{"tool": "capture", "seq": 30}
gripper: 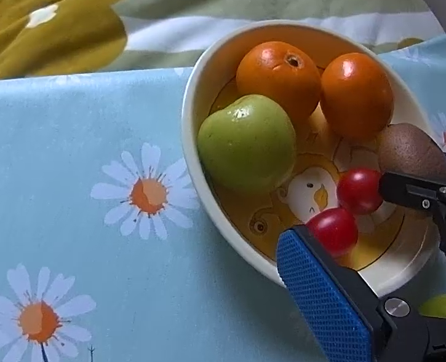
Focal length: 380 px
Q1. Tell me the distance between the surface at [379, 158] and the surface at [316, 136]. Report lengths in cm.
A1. Roughly 4.9 cm.

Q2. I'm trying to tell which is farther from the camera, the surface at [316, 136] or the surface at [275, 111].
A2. The surface at [316, 136].

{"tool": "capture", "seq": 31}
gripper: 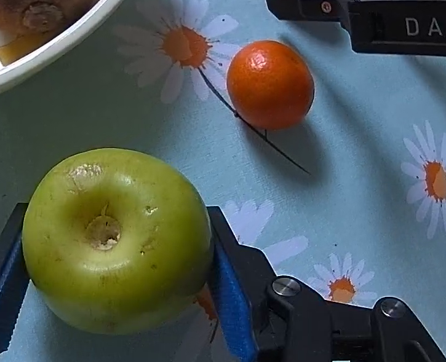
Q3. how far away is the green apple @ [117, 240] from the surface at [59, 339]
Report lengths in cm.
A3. Roughly 5.6 cm.

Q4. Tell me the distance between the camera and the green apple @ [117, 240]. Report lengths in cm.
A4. Roughly 8.5 cm.

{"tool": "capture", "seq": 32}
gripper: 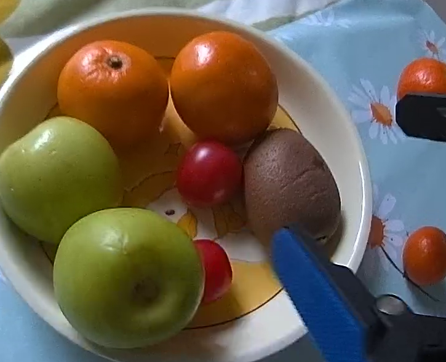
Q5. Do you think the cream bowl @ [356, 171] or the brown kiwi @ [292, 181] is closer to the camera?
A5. The brown kiwi.

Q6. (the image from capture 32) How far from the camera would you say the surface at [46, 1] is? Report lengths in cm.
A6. Roughly 44.1 cm.

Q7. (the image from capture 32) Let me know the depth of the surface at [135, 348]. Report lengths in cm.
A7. Roughly 13.4 cm.

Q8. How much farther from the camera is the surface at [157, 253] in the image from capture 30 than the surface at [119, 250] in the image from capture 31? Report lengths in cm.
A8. 12.5 cm.

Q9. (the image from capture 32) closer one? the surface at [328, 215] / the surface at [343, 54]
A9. The surface at [328, 215].

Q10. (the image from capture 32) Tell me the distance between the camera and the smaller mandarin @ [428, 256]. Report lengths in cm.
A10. Roughly 19.9 cm.

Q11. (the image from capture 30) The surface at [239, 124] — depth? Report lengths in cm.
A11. Roughly 19.0 cm.

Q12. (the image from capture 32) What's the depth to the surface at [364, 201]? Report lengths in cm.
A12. Roughly 19.1 cm.

